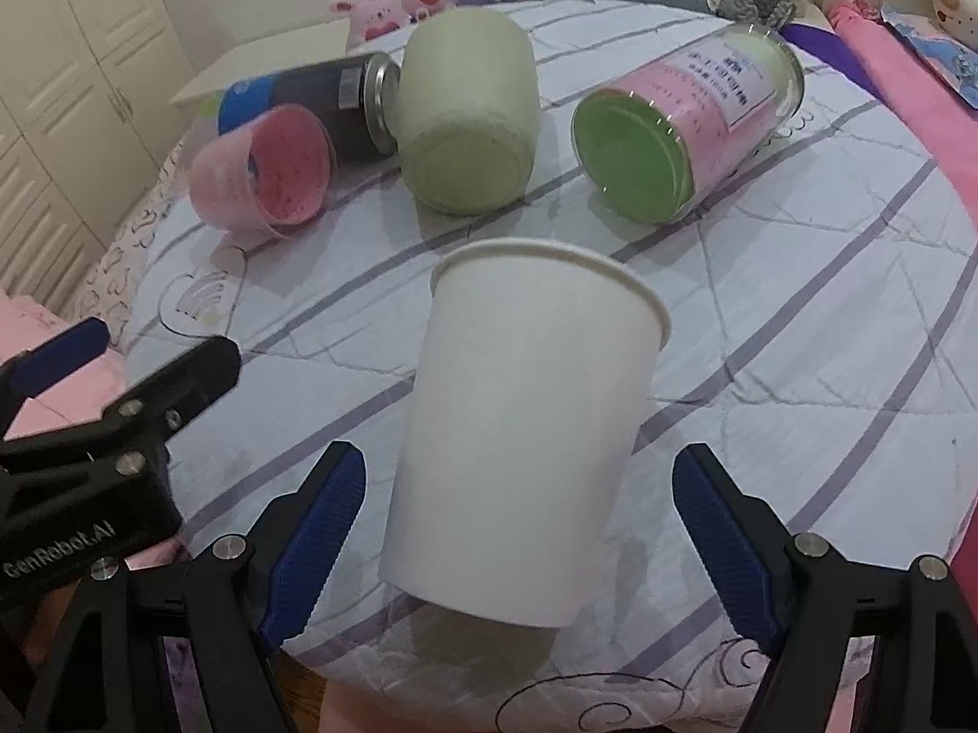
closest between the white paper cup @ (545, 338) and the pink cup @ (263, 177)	white paper cup
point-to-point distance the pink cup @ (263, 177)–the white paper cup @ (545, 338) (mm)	171
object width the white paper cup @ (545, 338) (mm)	56
